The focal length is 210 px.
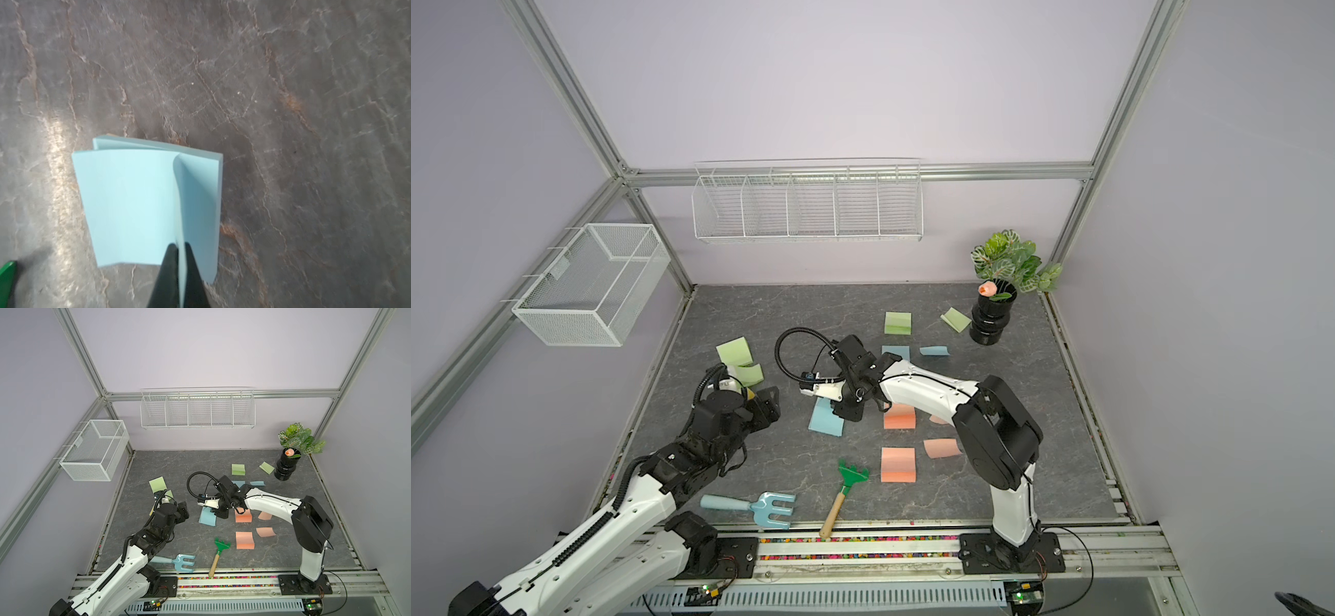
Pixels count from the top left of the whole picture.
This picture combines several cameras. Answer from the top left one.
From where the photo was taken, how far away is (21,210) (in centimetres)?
13.5

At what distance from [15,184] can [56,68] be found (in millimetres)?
88

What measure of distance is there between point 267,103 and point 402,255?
160 mm

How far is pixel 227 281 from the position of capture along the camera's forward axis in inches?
6.56

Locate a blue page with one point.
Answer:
[125,203]

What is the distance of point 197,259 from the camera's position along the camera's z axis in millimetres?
122

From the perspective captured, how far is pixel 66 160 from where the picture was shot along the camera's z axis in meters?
0.14

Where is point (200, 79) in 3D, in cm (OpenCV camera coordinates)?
(-0.5, -5.8, 16.7)

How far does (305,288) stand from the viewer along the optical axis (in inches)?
7.08

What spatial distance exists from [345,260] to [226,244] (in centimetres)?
9.7

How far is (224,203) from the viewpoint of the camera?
168 mm

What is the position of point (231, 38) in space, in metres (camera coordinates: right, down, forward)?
(0.021, -0.092, 0.174)

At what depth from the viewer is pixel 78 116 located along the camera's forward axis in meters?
0.15

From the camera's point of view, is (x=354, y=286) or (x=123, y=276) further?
(x=354, y=286)

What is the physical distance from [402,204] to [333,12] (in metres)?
0.17

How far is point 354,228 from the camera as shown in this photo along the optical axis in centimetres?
19.0
